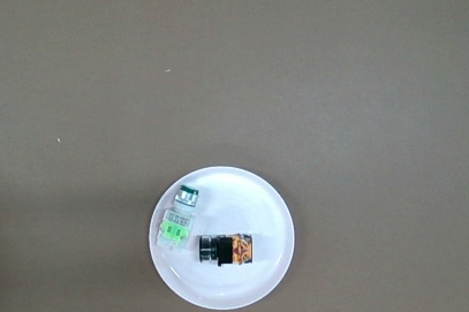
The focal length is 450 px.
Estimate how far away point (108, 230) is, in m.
0.586
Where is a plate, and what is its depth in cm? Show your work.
Location: (237, 203)
Edge pixels: (149, 238), (294, 238)
Size in pixels = 294 - 149 = 145 px
Real size: about 18.5 cm
Depth = focal length * real size / size in pixels = 450 * 18.5 / 145 = 57.4 cm
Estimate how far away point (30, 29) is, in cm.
55.9
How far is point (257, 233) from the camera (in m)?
0.578
